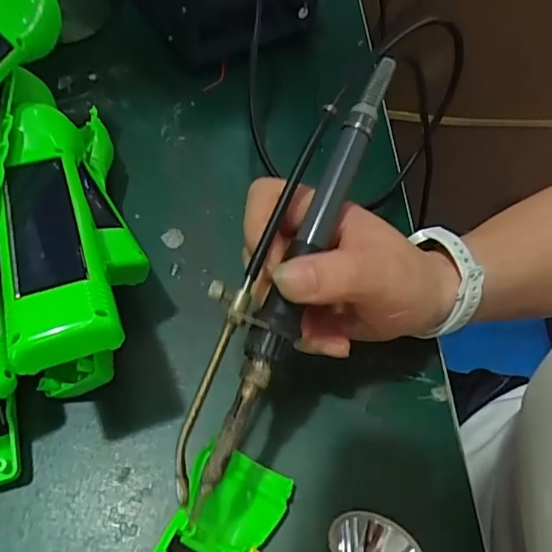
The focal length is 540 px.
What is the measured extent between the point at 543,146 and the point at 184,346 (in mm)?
651

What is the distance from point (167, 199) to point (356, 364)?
0.162 meters

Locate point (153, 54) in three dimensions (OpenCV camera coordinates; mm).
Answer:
(-95, -170, 413)

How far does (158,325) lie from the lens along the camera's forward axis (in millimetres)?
310

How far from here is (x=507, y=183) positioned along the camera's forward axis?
0.781 m

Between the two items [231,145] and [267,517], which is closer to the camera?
[267,517]

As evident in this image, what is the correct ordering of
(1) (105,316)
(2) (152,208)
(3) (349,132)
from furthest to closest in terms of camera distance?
(2) (152,208)
(3) (349,132)
(1) (105,316)

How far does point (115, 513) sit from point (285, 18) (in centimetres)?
35.4

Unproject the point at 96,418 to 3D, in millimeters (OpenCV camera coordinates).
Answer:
(-95, 75, 283)

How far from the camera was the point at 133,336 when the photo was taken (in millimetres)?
305

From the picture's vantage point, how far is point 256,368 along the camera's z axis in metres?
0.219

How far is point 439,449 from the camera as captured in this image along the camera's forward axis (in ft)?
0.952

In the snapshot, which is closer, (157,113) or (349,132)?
(349,132)

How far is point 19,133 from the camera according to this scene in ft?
0.910

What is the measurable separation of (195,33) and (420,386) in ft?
0.959

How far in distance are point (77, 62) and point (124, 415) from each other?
288mm

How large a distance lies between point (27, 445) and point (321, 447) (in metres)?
0.152

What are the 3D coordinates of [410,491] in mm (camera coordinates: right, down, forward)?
(71, 113, 280)

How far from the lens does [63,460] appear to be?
271mm

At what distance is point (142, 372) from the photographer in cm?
29.7

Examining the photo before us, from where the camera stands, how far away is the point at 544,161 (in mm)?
763

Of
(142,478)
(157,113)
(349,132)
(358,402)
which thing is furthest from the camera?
(157,113)

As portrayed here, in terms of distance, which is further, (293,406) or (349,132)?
(293,406)
